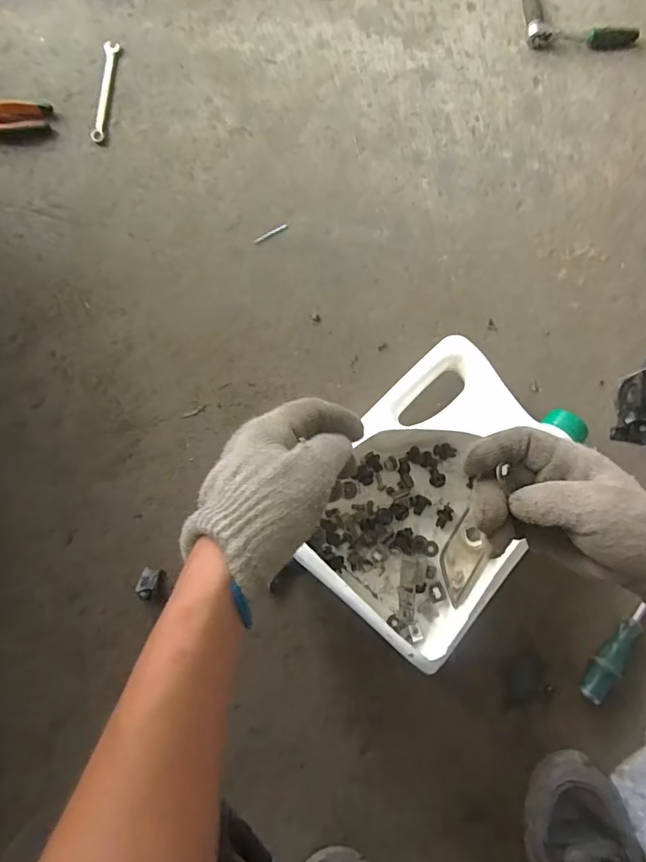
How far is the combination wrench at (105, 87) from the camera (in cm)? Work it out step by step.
Opposite edges: (114, 41), (96, 144)
Physical size across the view ≈ 14.3 cm
Apparent size = √((114 − 96)² + (144 − 41)²) = 105 px
Focal length ≈ 500 px
Distance = focal length × physical size ÷ apparent size = 500 × 14.3 ÷ 105 = 68.1 cm
